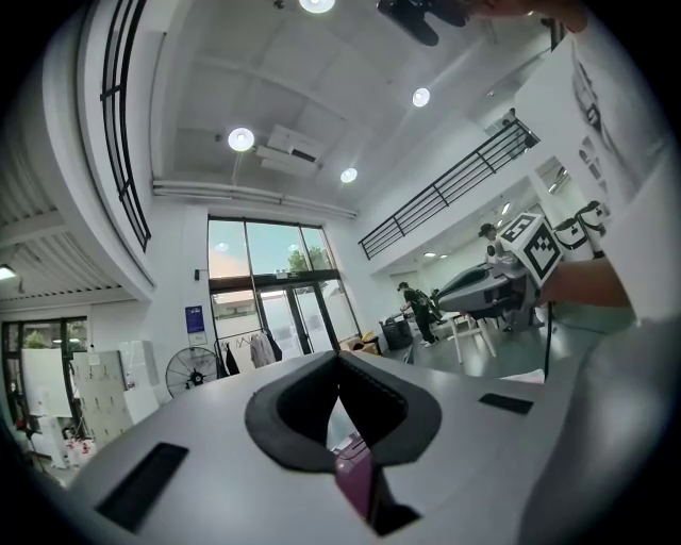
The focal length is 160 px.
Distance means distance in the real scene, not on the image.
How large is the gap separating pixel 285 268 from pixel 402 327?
3.480 metres

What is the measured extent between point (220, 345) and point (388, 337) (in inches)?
151.28

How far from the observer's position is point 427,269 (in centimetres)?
635.7

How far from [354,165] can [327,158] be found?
0.990 meters

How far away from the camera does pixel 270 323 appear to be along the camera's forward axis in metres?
3.249

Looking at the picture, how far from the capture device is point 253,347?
8.270 ft

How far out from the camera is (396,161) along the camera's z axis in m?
4.769

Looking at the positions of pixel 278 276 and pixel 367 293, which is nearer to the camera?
pixel 278 276

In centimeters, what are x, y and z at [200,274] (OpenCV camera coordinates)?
(-259.8, 1.7, 255.3)

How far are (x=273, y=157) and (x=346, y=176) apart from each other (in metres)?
2.142

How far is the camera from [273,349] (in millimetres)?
2544

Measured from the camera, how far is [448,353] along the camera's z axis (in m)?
2.341

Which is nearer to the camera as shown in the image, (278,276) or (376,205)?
(278,276)

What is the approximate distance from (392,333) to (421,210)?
11.953 ft

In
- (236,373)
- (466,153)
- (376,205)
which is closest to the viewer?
(236,373)

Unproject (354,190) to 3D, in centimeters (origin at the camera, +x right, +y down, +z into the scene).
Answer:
(71.2, -314.4, 563.8)

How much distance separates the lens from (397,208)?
15.866ft

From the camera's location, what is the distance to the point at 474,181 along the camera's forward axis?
121.92 inches

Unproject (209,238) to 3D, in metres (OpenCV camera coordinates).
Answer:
(-2.940, -0.796, 3.122)

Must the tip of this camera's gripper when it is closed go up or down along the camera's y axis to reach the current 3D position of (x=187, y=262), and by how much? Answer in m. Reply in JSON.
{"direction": "up", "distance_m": 0.264}

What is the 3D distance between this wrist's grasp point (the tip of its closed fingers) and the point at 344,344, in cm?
408.0

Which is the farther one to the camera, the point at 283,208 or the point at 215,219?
the point at 283,208

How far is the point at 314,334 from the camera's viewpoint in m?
3.726

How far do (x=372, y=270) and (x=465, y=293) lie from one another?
18.292ft

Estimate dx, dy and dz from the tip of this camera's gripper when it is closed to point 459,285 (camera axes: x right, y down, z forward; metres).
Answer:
(0.182, -0.034, 0.102)

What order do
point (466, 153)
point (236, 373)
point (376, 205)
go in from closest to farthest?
point (236, 373), point (466, 153), point (376, 205)

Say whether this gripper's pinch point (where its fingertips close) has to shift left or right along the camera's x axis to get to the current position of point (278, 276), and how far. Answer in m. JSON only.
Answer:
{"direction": "left", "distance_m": 1.406}
